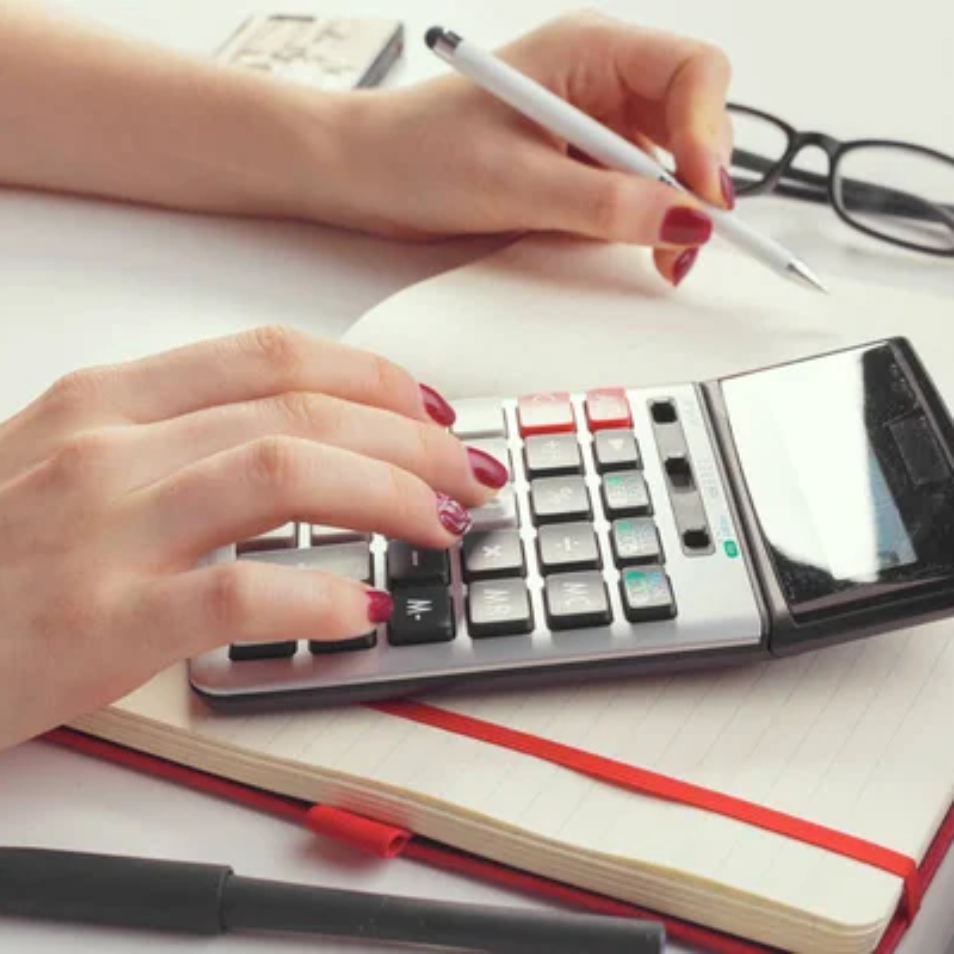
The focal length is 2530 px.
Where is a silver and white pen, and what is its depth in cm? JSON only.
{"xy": [597, 141], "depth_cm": 71.2}
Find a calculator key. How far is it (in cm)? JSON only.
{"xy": [323, 559], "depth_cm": 57.4}
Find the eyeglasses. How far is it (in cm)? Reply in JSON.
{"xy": [881, 187], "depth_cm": 77.9}
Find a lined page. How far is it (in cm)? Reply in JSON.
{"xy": [762, 318], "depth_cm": 69.0}
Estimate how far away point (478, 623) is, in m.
0.557
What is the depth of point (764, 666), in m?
0.567
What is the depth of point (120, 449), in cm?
57.2
